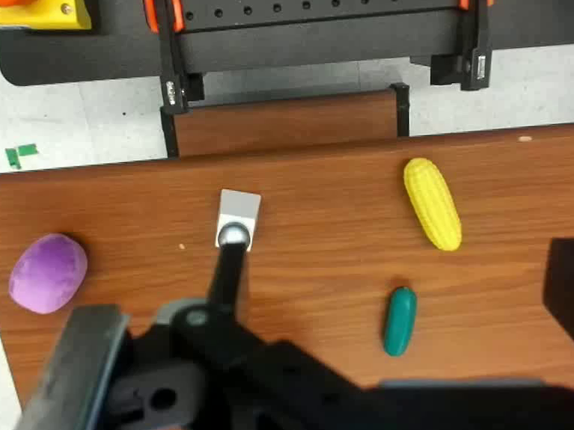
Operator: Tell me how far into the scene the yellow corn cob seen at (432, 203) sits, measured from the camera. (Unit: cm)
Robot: 45.1 centimetres
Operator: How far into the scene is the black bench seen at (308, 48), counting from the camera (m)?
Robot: 0.477 metres
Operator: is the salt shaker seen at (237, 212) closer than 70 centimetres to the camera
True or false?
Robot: true
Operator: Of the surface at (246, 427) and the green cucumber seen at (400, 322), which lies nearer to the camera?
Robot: the surface at (246, 427)
